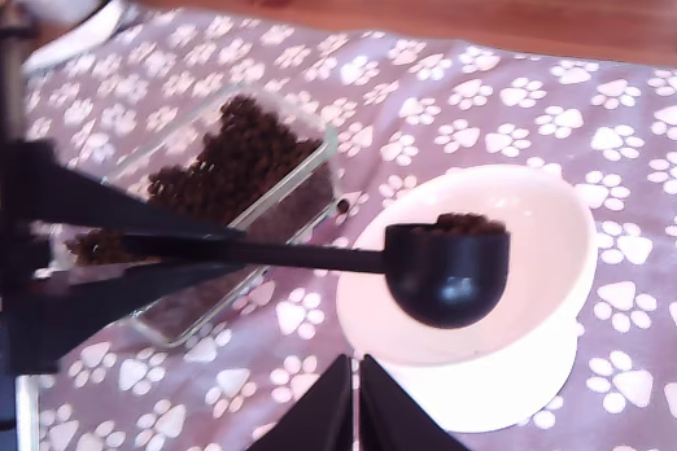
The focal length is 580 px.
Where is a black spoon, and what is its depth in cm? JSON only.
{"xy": [445, 279], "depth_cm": 19.9}
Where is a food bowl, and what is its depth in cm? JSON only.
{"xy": [483, 376], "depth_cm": 25.1}
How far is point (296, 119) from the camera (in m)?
0.40
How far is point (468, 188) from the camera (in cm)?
31.5
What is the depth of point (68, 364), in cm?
38.8
